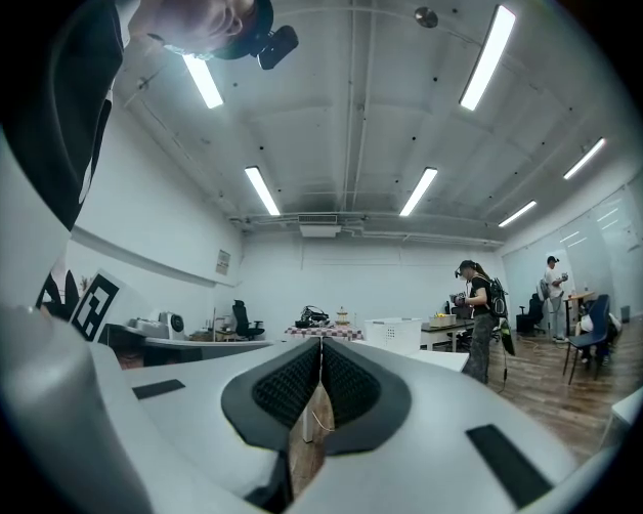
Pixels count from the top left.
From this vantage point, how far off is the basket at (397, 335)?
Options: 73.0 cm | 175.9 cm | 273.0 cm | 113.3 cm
73.0 cm
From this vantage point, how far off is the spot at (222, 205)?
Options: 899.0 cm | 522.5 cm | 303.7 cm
303.7 cm
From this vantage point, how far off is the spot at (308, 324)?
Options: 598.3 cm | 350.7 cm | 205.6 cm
205.6 cm
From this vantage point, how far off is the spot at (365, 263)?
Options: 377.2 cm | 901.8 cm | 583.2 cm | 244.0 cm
377.2 cm
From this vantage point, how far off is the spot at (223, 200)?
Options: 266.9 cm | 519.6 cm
266.9 cm
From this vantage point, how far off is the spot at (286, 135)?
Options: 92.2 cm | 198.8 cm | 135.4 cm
198.8 cm
